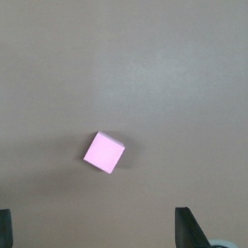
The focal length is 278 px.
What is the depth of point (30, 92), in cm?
60.8
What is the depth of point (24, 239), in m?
0.617
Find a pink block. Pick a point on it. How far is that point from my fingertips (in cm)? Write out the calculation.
Where the fingertips would meet: pixel (94, 211), depth ~ 16.4 cm
Pink block: pixel (104, 151), depth ~ 55.3 cm
Forward = object depth - fingertip depth = 55.3 - 16.4 = 38.9 cm
Right of the fingertips ~ -0.6 cm
Down from the fingertips ~ 2.1 cm
Distance = sqrt(forward**2 + right**2 + down**2) = sqrt(38.9**2 + (-0.6)**2 + 2.1**2) = 39.0 cm
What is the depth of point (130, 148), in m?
0.614
